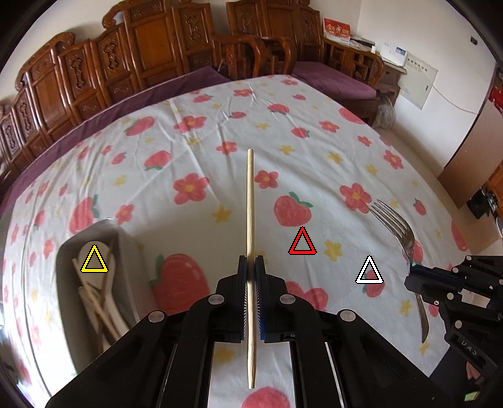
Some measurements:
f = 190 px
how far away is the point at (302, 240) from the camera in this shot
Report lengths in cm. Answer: 22.5 cm
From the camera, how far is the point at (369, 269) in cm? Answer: 20.2 cm
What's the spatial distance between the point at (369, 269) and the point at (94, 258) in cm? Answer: 34.7 cm
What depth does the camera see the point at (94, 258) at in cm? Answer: 18.1 cm
